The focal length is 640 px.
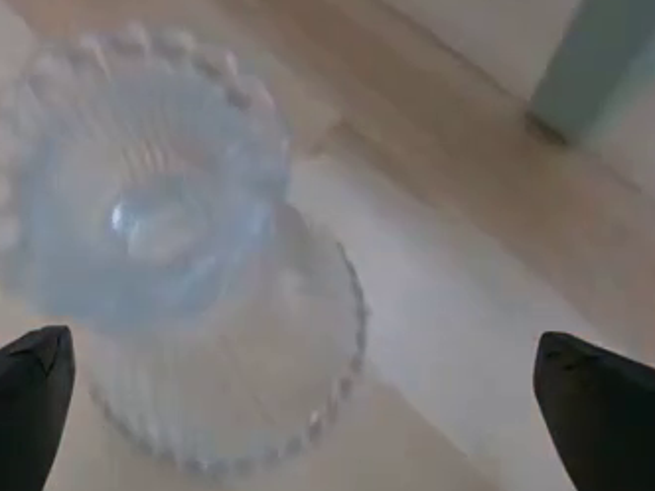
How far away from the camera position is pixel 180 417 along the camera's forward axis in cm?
15.0

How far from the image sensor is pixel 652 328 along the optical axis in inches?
6.27

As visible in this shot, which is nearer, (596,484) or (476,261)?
(596,484)

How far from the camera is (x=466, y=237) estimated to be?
0.166 meters

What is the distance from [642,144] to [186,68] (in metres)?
0.123

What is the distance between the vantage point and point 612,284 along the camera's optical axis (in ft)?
0.533

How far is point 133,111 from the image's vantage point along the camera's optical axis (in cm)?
17.4

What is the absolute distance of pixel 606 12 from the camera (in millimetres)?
135

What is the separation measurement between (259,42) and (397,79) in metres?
0.041

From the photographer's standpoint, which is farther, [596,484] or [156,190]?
[156,190]

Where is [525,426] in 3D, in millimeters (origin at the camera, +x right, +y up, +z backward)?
(44, -41, -151)

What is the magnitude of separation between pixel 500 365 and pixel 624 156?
6.5cm

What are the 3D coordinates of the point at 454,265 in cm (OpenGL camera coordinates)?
(3.1, -0.5, -16.4)

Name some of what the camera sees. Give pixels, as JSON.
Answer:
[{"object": "clear glass holder", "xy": [158, 235]}]

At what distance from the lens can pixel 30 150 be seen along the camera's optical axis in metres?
0.171

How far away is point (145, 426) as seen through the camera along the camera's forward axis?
0.491ft

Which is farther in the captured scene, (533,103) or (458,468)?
(533,103)

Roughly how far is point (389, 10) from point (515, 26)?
0.116 feet
